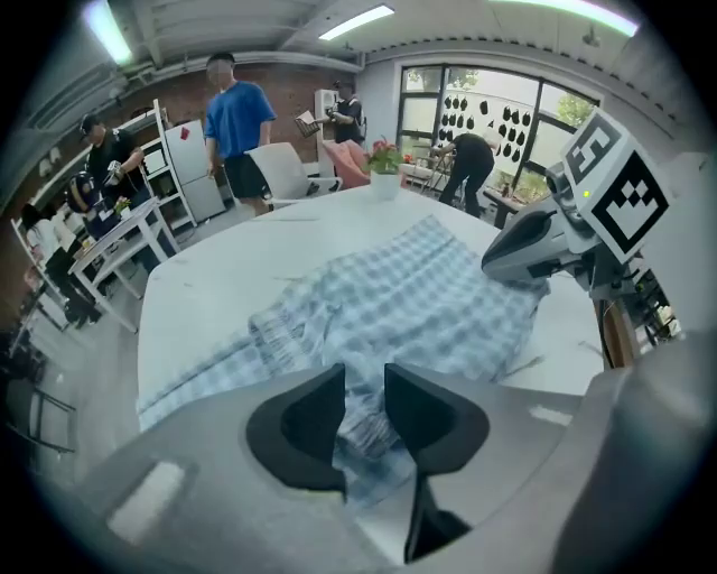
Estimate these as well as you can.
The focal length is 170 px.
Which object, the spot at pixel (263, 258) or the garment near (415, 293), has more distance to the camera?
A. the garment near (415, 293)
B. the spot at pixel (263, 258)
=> B
